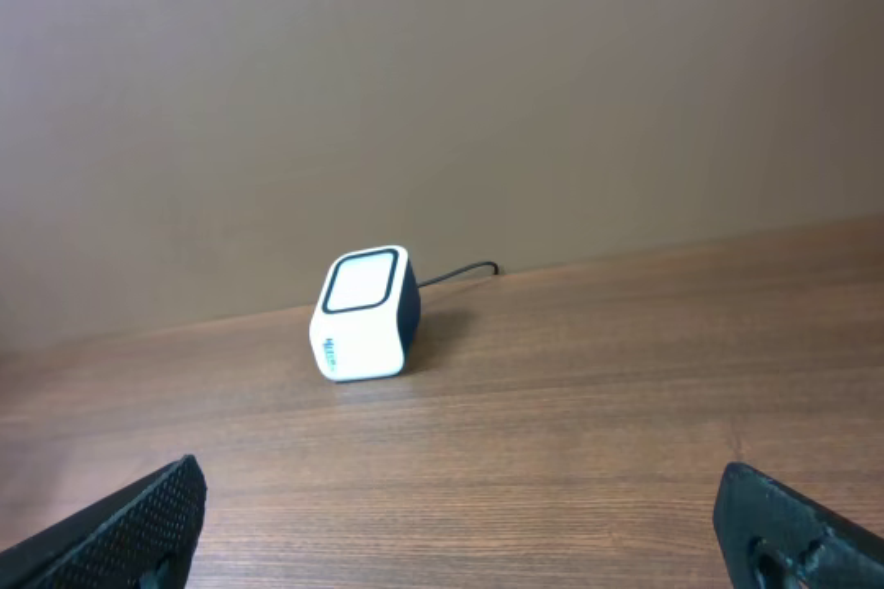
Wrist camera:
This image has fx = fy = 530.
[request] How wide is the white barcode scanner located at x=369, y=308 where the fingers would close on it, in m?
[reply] 0.106 metres wide.
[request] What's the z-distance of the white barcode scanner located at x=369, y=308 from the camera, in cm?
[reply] I'd estimate 49.2 centimetres.
